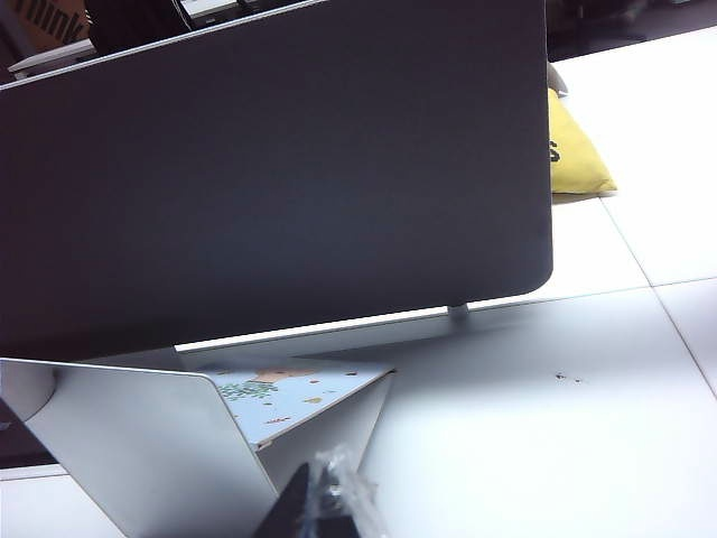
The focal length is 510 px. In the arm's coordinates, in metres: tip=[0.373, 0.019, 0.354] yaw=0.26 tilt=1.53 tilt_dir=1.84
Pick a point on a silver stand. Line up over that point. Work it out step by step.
Silver stand: pixel (147, 450)
Where the gripper would land: below the picture
Error right in the picture ≈ -0.187 m
Error up in the picture ≈ 0.154 m
Picture right, in the arm's axes = (cos(yaw), sin(yaw)) = (cos(0.26), sin(0.26)) = (0.966, 0.257)
Picture up, in the arm's axes = (-sin(yaw), cos(yaw)) = (-0.257, 0.966)
Move = error right × picture right + error up × picture up = -0.187 × (0.966, 0.257) + 0.154 × (-0.257, 0.966) = (-0.220, 0.101) m
New position = tip + move = (0.373, 0.019) + (-0.220, 0.101) = (0.153, 0.120) m
Length of the move = √((-0.220)² + 0.101²) = 0.242 m
Lined up to begin with (within 0.02 m)? 0.242 ≥ 0.02, so no
